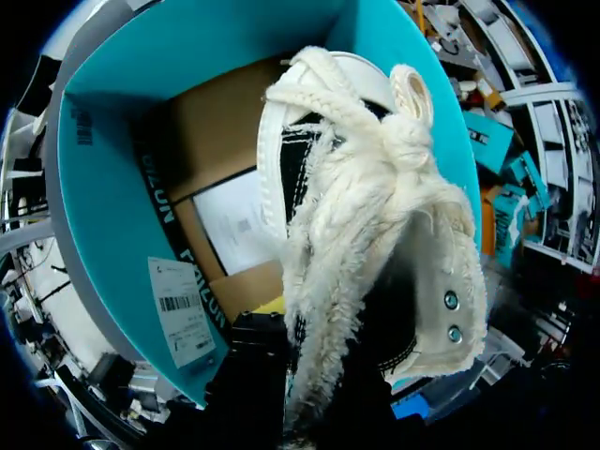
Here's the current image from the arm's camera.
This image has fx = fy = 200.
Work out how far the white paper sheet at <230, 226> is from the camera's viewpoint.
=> 22.8 cm
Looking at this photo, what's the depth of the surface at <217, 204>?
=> 22.2 cm
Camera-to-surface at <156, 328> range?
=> 12.4 cm
